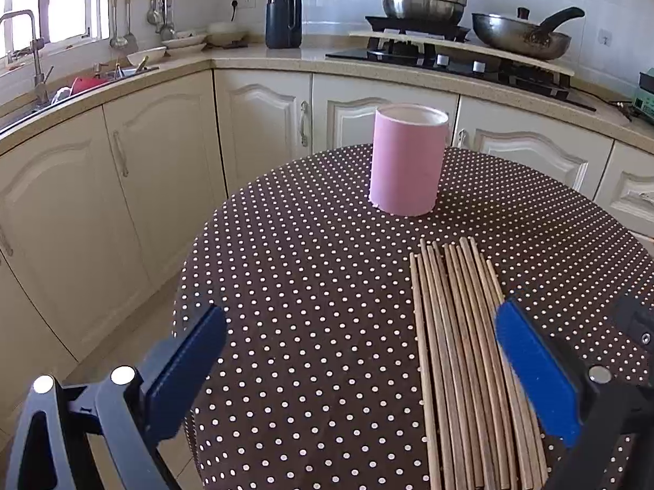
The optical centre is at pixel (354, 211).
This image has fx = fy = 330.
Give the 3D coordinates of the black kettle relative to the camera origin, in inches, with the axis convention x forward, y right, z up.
(41.9, -11.3, 29.0)
